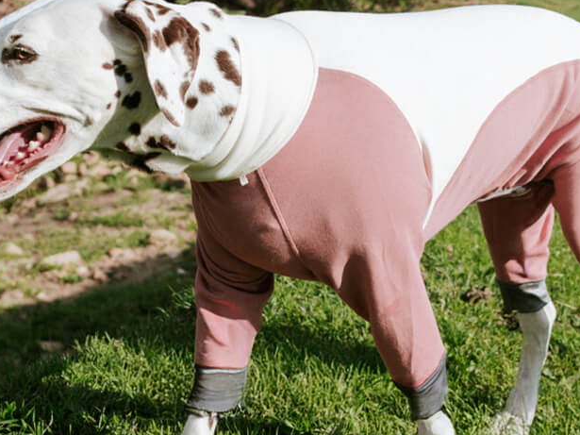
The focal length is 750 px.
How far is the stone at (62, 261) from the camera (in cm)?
631.6
